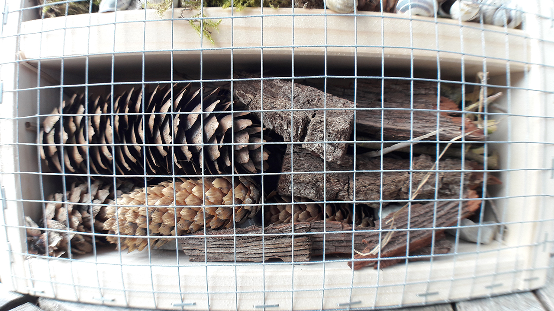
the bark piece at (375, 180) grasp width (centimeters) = 2.4
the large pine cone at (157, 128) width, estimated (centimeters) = 4.2
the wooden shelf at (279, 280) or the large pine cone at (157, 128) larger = wooden shelf
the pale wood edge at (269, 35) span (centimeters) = 22.8
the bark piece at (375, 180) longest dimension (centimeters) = 10.8
